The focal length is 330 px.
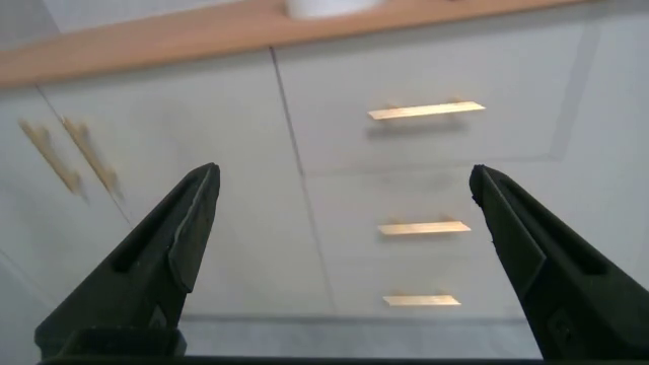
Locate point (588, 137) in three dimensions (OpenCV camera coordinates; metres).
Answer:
(0.393, -0.066, 0.485)

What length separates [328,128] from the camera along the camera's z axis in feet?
1.685

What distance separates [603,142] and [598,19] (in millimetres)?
188

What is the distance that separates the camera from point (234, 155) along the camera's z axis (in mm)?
549

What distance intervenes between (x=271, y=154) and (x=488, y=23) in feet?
1.162

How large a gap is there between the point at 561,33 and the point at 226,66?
434mm

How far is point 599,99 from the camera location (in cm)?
45.2

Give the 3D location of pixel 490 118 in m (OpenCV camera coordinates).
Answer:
(0.244, -0.093, 0.481)

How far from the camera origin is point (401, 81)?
460 mm

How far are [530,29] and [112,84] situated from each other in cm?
58.5

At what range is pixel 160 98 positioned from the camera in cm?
50.2

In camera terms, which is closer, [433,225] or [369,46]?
[369,46]

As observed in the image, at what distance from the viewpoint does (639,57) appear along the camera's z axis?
416 millimetres

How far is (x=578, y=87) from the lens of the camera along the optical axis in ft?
1.456

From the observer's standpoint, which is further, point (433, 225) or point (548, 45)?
point (433, 225)

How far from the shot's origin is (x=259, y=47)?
44.3 centimetres

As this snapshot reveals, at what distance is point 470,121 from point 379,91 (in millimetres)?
142

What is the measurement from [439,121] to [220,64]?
1.069 ft

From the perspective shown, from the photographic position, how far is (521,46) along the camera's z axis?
41.8cm

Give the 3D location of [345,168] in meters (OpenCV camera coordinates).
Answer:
(0.037, -0.022, 0.558)
